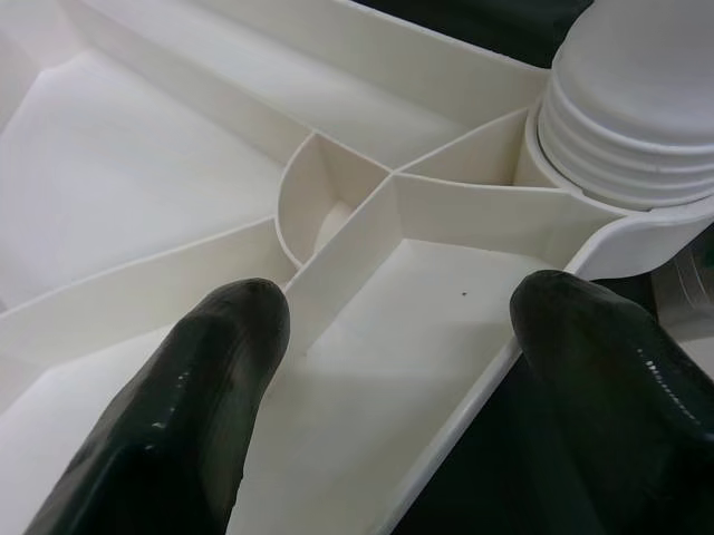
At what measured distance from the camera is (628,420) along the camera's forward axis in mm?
63

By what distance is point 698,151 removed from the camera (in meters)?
0.09

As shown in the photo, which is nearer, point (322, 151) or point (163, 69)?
point (322, 151)

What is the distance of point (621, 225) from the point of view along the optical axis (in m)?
0.10

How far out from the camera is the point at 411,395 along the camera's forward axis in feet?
0.39

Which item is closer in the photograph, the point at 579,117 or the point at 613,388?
the point at 613,388

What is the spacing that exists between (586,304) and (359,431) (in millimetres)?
67

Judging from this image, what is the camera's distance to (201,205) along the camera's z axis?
180 mm

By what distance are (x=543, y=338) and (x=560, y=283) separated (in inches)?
0.43

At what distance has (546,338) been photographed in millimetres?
86

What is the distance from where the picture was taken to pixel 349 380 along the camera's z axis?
0.13m

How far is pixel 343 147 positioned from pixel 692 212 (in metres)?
0.10

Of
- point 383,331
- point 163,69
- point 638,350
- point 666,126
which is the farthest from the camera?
point 163,69

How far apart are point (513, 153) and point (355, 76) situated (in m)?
0.09

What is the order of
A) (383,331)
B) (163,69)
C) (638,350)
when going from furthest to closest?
(163,69)
(383,331)
(638,350)

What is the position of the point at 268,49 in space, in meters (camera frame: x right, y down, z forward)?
(-0.045, -0.104, 0.216)

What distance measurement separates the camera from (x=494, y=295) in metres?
0.13

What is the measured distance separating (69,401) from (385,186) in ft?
0.39

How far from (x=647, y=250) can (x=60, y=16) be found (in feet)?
0.95

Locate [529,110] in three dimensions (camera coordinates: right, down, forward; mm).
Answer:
(49, -45, 132)

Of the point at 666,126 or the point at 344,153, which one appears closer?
the point at 666,126

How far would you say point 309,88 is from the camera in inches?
7.94

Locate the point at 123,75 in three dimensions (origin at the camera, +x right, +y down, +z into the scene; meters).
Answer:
(-0.125, -0.100, 0.235)
